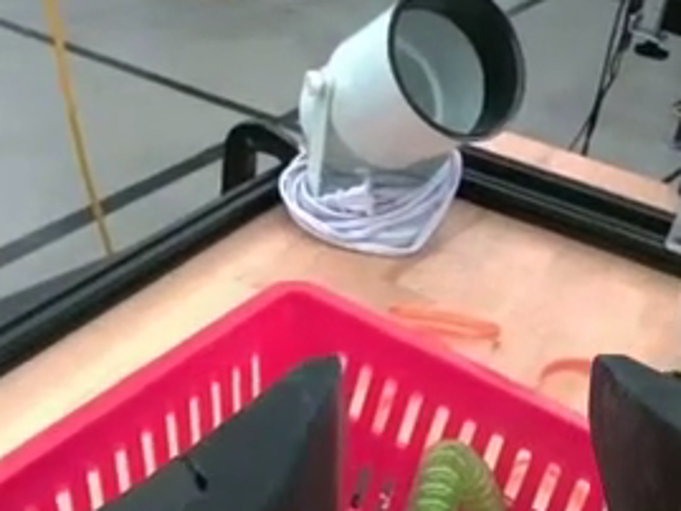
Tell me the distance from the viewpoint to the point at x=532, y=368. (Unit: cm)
50.5 centimeters

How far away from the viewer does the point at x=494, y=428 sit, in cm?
18.6 centimeters

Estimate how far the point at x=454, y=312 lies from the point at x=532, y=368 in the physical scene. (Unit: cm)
6.7 centimeters

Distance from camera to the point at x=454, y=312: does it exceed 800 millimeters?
no

